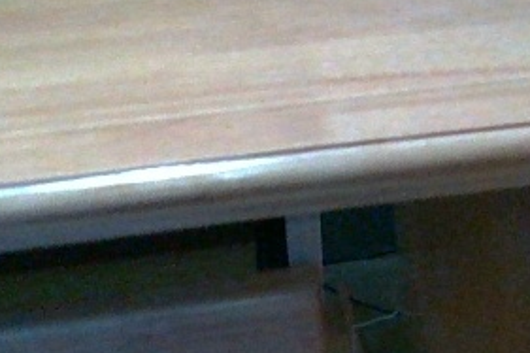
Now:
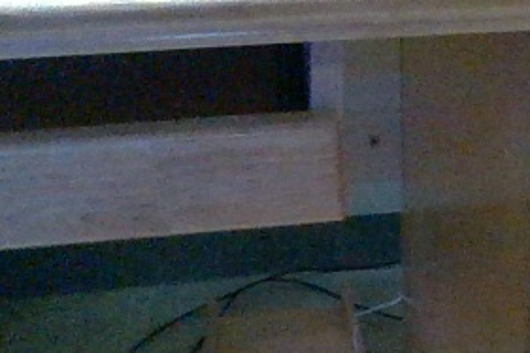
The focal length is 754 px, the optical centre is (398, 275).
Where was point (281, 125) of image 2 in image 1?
[259, 291]
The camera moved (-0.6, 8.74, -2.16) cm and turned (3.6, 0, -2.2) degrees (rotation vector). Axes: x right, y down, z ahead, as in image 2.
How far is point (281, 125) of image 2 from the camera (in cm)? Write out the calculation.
In image 1: (259, 291)
Lens distortion: small
With the camera's turn undone = (259, 291) rotated by (-3.6, 0, 2.2) degrees = (257, 333)
Disparity in y = 333 - 125 = 208 px
Pixels from centre = 333 - 275 = 58 px
Depth = (focal length * move down - pixels from centre * move ahead) / disparity = (754 * 8.74 - 58 * (-2.16)) / 208 = (6589.96 - (-125.28)) / 208 = 6715.24 / 208 = 32.3 cm
